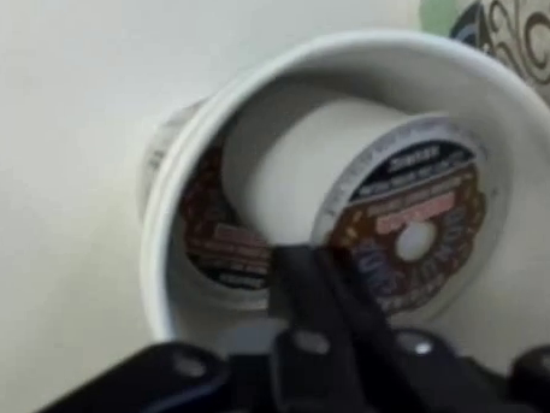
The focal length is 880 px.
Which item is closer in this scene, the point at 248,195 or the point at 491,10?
the point at 248,195

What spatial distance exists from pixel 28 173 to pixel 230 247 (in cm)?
9.4

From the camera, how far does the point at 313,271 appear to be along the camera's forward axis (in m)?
0.157

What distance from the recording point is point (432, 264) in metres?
0.193

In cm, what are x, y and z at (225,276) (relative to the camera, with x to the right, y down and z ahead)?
(-1.2, 1.6, 20.3)

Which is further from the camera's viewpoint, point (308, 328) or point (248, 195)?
point (248, 195)

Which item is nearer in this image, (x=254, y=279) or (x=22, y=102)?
(x=254, y=279)

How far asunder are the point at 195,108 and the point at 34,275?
0.073m

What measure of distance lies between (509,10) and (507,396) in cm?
12.8

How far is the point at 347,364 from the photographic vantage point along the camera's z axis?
12.5 centimetres

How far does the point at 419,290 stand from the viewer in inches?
7.68

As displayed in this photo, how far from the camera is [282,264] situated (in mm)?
161

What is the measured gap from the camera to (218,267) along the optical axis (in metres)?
0.202

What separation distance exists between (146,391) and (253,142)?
0.091 m

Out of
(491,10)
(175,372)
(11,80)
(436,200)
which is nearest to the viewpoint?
(175,372)

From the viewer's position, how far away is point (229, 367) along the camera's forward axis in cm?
12.0

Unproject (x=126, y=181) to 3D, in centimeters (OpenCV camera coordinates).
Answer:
(-4.7, -0.8, 27.6)

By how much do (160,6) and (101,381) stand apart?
0.585ft

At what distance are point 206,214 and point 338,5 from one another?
11.6cm

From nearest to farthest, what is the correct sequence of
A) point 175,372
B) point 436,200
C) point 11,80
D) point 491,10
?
1. point 175,372
2. point 436,200
3. point 491,10
4. point 11,80

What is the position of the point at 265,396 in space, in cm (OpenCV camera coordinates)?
(-0.2, 2.6, 12.4)

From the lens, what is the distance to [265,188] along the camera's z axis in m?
0.188

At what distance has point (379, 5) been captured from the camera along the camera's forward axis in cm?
29.2
